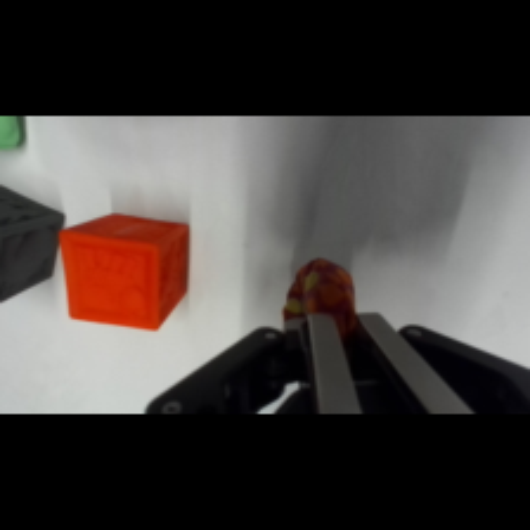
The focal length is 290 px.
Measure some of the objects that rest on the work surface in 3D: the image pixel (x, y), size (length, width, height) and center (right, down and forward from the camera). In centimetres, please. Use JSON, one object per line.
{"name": "orange cube", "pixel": [128, 270], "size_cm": [5.7, 5.7, 4.9], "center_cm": [-8.3, 0.1, 18.5]}

